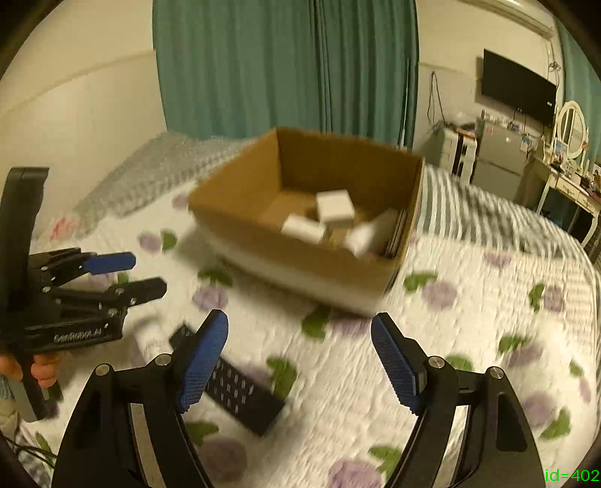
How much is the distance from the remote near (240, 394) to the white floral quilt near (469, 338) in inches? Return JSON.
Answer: {"result_in": 9.4}
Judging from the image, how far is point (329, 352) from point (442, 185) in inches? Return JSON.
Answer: {"result_in": 14.7}
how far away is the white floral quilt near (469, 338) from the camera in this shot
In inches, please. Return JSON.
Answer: {"result_in": 7.4}
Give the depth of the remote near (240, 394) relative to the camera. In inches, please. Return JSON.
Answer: {"result_in": 6.9}
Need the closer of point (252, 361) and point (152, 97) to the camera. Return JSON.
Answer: {"result": "point (252, 361)"}
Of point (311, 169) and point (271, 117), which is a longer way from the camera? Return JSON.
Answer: {"result": "point (271, 117)"}
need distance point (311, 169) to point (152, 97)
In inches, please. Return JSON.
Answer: {"result_in": 35.6}
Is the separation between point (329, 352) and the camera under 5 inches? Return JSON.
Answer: {"result": false}
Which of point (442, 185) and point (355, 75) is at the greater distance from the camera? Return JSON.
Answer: {"result": "point (355, 75)"}
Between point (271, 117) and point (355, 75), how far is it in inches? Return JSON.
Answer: {"result_in": 38.6}
